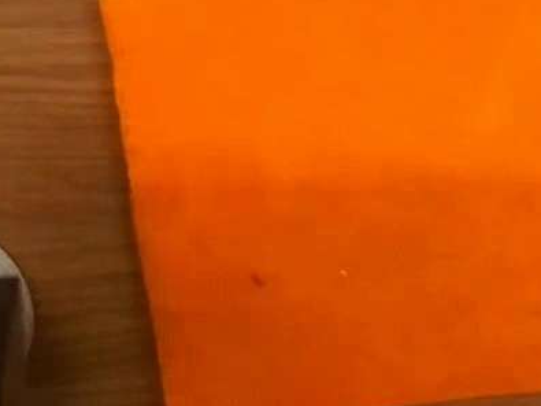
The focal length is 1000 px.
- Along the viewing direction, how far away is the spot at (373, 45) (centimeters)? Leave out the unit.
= 29.7
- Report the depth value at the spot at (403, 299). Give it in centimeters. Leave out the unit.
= 31.9
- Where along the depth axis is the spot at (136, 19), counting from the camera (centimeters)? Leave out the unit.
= 28.9
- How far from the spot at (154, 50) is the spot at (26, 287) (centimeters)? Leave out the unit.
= 8.7
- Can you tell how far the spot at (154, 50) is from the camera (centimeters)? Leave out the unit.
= 29.1
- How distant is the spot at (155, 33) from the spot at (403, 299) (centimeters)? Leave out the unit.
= 11.2
